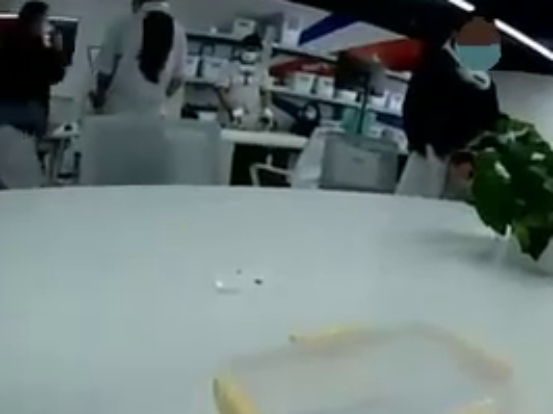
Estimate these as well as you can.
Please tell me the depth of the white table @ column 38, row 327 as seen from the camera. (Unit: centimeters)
Roughly 37.1 cm

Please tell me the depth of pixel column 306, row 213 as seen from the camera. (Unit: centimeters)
Roughly 95.7 cm

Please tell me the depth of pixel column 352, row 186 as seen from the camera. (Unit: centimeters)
Roughly 291.6 cm

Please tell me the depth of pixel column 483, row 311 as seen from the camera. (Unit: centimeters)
Roughly 52.7 cm

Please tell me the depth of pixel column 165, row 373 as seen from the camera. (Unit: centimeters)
Roughly 33.1 cm

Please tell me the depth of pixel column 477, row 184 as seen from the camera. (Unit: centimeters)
Roughly 79.5 cm

